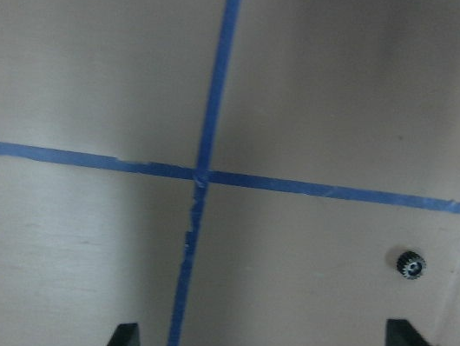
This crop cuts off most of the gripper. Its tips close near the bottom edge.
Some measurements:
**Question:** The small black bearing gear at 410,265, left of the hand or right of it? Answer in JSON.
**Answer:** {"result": "right"}

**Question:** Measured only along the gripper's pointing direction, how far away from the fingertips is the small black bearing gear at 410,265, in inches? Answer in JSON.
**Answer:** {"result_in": 6.5}

